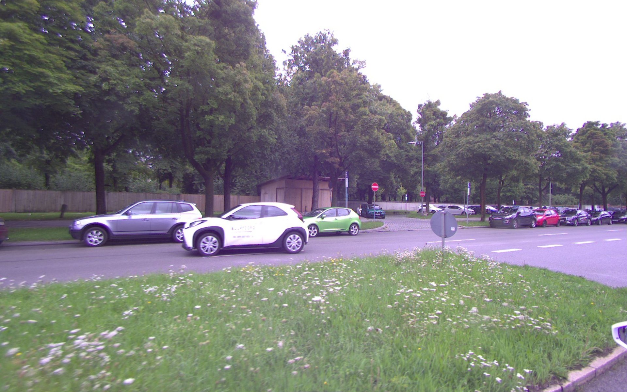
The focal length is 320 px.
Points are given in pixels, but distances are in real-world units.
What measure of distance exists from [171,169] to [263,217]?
43.6 m

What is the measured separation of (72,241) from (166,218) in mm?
3467

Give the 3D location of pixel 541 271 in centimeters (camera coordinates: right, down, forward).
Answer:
(428, 133, 610)

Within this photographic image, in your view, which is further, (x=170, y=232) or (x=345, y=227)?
(x=345, y=227)

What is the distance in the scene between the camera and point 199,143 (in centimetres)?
1749

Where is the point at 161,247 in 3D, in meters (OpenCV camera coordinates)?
(-5.04, 1.53, 10.49)

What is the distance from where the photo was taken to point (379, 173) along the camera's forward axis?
43426 mm

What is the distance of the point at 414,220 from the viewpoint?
27065 mm

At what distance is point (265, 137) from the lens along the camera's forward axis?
16668 mm

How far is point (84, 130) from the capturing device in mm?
19352

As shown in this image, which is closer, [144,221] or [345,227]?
[144,221]

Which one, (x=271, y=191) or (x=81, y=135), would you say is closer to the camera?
(x=81, y=135)

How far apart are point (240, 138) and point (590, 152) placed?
3750 cm

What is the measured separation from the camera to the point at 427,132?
1501 inches

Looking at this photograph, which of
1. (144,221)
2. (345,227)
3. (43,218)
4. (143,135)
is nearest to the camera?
(144,221)

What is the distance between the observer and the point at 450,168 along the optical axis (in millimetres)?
29259

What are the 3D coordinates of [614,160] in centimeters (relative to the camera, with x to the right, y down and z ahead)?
(3537, -427, 3804)

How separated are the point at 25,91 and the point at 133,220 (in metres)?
5.41

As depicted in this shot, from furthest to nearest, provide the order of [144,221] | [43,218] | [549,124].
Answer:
1. [549,124]
2. [43,218]
3. [144,221]

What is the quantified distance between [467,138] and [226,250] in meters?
24.0

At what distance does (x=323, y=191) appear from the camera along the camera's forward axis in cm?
3431

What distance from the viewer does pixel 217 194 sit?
113 ft

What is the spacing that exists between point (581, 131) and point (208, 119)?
4158cm
